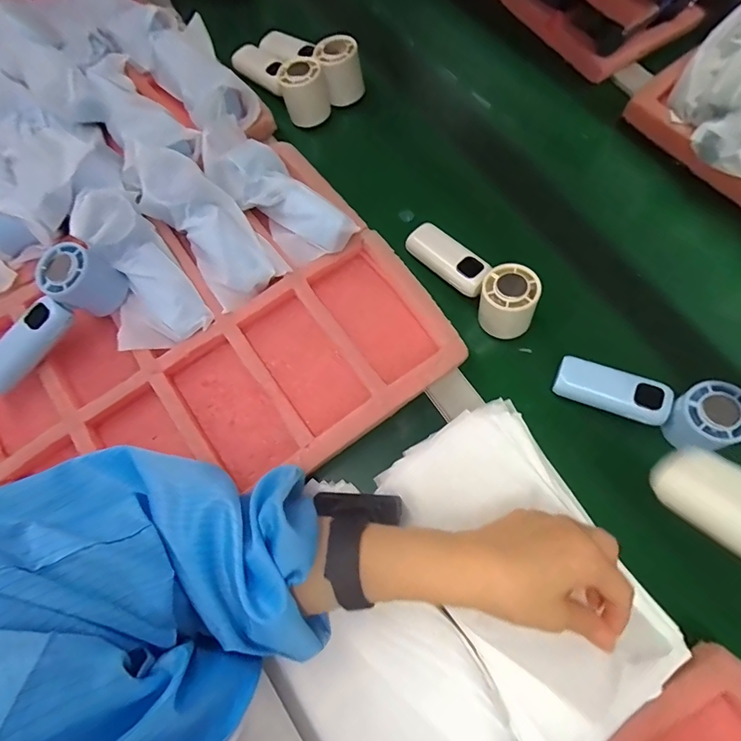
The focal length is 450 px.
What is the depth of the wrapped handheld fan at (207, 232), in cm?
45.1
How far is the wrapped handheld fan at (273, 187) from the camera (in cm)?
46.7
